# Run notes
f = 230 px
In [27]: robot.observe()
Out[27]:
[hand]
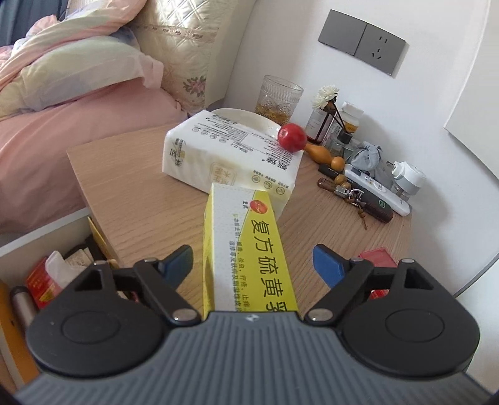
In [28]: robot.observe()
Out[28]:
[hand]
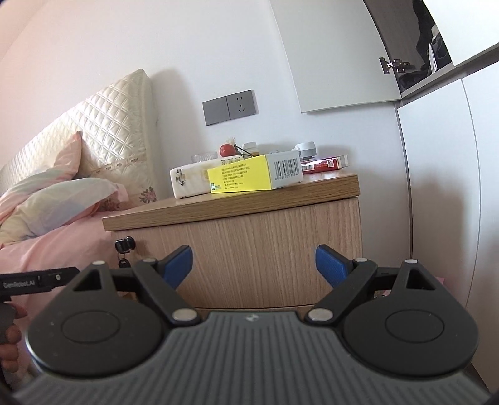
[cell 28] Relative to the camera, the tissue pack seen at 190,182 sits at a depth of 16in.
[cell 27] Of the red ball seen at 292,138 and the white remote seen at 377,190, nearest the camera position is the red ball.
